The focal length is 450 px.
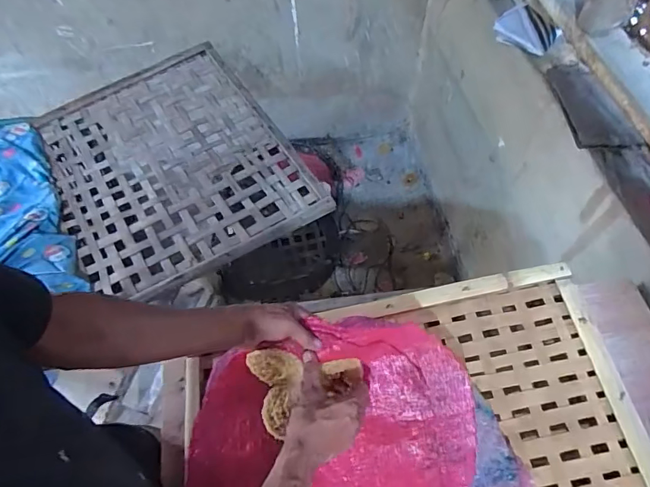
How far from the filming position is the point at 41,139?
3.225 ft

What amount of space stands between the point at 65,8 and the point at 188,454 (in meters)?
1.16

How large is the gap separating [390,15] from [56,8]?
36.19 inches

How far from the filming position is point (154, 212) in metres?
0.92

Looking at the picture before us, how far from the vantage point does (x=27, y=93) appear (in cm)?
131.9

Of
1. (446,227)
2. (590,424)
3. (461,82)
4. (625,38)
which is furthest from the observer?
(446,227)

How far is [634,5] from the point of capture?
0.79 m

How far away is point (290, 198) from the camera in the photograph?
94.5 cm

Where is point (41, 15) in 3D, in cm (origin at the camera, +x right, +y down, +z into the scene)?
(-73.4, -59.2, 116.0)

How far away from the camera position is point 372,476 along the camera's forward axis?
1.921 feet

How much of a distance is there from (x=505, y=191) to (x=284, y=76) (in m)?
0.84

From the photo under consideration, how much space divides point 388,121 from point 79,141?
3.647 feet

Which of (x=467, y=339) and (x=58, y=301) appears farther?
(x=467, y=339)

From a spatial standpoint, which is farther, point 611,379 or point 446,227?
point 446,227

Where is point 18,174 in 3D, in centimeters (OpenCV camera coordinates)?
(-63.1, -14.1, 92.3)

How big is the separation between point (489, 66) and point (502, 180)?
293mm

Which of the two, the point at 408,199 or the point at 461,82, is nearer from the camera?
the point at 461,82

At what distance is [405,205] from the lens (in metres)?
1.64

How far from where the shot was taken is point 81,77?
51.95 inches

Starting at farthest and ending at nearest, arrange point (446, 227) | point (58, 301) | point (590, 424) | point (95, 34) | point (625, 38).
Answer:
point (446, 227) > point (95, 34) > point (625, 38) > point (590, 424) > point (58, 301)

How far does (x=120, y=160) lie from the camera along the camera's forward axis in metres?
0.98

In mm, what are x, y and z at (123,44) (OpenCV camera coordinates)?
(-570, -563, 1269)

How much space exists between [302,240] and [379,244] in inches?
10.72
